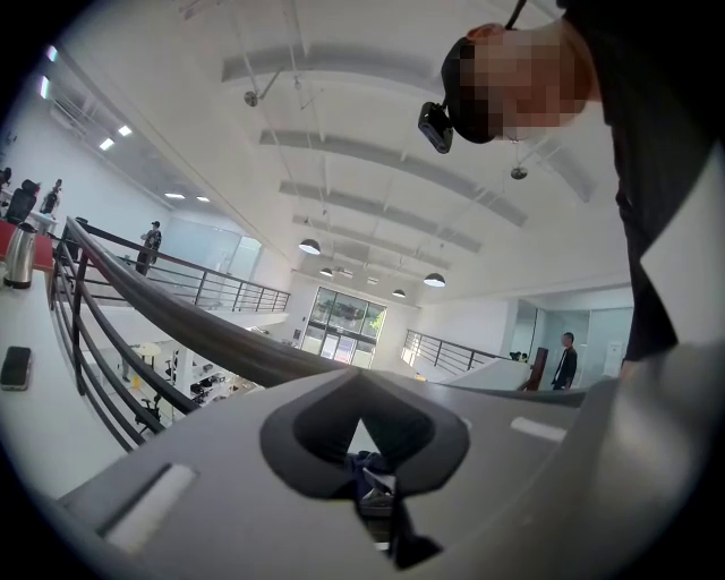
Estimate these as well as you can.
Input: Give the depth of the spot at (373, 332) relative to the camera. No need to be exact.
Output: 7.5 m
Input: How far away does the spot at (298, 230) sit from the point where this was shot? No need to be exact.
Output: 5.6 m
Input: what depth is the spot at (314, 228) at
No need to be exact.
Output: 4.9 m
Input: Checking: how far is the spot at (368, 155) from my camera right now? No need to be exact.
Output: 2.4 m
